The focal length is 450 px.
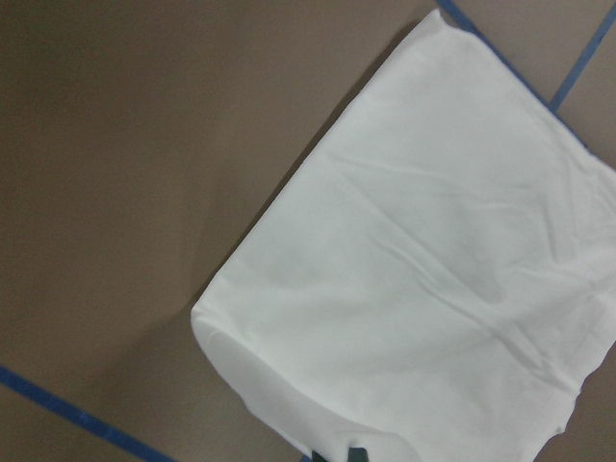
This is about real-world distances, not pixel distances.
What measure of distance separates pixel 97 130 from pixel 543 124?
1.171 ft

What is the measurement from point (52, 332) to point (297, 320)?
0.16 m

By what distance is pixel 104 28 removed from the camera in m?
0.29

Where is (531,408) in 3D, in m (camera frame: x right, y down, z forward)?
(0.203, 0.159, 0.406)

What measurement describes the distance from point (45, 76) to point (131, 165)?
73mm

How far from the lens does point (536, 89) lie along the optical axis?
389mm

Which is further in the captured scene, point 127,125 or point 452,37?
point 452,37

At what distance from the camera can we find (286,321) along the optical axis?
323 millimetres

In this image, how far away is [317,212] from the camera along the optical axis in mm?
332

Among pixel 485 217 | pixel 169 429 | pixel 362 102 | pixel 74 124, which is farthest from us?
pixel 485 217

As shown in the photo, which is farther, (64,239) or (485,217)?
(485,217)

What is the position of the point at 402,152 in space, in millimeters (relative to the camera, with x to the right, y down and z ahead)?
(74, -64, 352)

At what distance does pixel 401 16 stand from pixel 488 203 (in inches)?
6.57

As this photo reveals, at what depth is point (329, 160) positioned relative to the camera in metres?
0.33

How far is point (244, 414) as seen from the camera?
0.33 meters

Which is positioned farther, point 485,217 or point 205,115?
point 485,217

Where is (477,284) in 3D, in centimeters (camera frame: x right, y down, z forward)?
(14.2, 4.3, 37.5)

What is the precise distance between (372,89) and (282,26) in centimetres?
8.0

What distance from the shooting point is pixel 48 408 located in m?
0.29

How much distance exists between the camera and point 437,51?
356 mm

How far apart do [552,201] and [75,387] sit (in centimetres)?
40.6

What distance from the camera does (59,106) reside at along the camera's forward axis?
28.4cm

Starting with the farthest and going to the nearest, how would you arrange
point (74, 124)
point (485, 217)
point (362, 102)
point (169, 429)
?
point (485, 217), point (362, 102), point (169, 429), point (74, 124)
